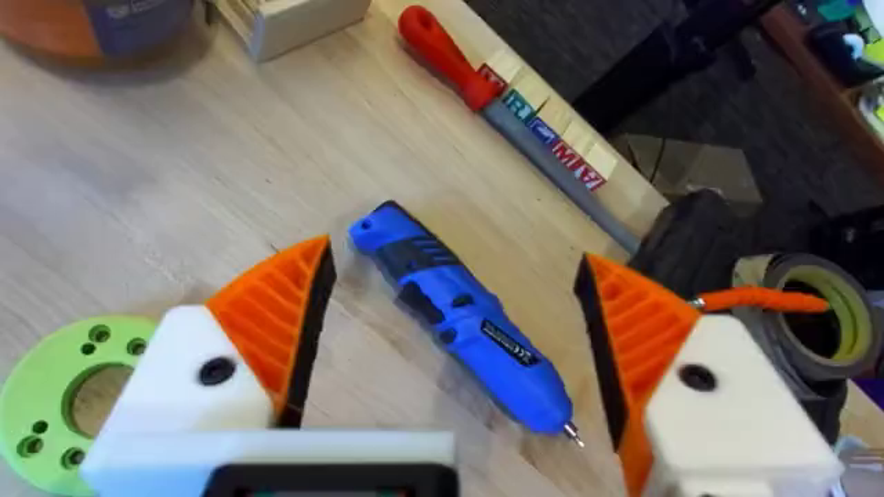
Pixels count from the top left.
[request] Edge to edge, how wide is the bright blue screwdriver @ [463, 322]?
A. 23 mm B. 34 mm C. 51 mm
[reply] C
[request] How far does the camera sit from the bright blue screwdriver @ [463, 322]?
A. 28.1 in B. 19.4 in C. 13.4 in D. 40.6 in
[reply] C
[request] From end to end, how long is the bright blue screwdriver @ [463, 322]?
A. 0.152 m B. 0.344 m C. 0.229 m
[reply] C
